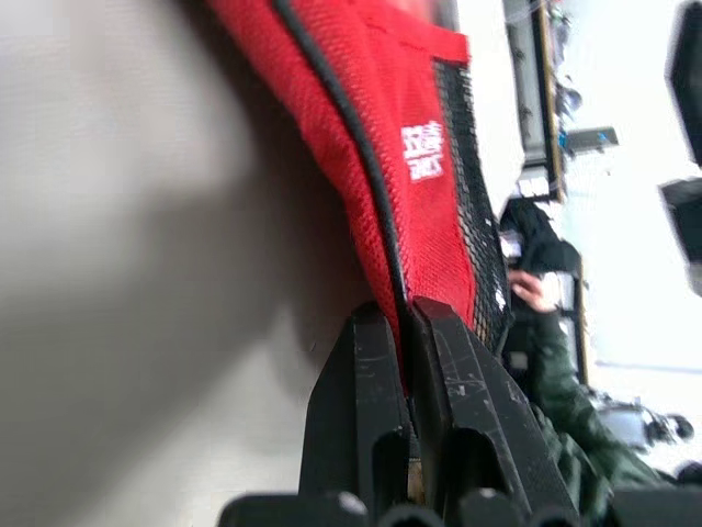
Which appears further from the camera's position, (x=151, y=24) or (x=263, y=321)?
(x=263, y=321)

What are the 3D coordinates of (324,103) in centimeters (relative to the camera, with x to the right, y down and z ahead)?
(-0.5, -3.0, 7.8)

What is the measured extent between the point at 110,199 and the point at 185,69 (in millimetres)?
34

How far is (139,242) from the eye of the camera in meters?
0.088

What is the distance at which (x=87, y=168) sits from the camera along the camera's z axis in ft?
0.261

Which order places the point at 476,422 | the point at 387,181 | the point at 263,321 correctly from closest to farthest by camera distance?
the point at 476,422
the point at 387,181
the point at 263,321

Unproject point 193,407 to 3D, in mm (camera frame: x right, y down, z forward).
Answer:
(-37, 33, 100)

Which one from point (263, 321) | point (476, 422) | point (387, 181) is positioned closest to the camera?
point (476, 422)

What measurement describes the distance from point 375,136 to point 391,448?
0.179 ft

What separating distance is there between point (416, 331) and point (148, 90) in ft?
0.239

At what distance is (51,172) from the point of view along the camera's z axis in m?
0.075

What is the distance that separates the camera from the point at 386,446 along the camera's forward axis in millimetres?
61

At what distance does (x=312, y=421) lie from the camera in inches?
2.51

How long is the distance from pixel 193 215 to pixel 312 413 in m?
0.055

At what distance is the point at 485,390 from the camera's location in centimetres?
6.7

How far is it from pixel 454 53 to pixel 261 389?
0.150m

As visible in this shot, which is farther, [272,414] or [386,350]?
[272,414]

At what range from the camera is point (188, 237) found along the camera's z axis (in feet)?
0.316

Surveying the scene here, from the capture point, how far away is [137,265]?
8.8cm

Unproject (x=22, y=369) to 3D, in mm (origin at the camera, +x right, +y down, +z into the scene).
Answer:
(-56, 17, 73)

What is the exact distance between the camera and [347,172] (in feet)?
0.268

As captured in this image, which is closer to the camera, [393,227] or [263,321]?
[393,227]

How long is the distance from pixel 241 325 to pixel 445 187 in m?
0.090
